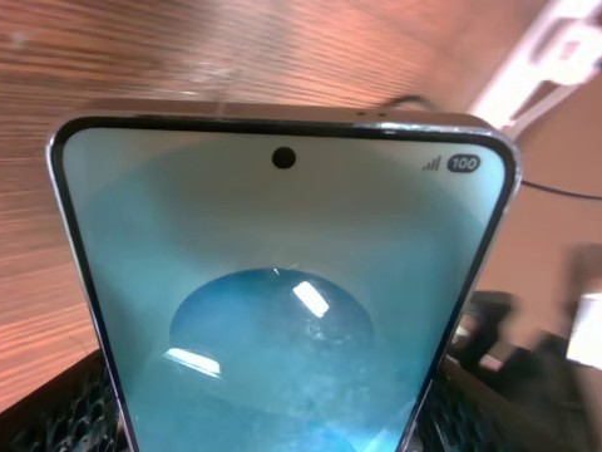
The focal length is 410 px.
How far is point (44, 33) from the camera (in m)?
0.119
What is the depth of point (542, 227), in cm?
74.2
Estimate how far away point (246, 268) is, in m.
0.073
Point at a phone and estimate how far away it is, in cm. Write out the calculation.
Position in the image: (282, 226)
Opposite edges: (82, 276), (475, 276)
Size in the image = 475 - 82 = 393 px
True size ≈ 7.2 cm
Distance from the camera = focal length · true size / size in the image = 410 · 7.2 / 393 = 7.5 cm
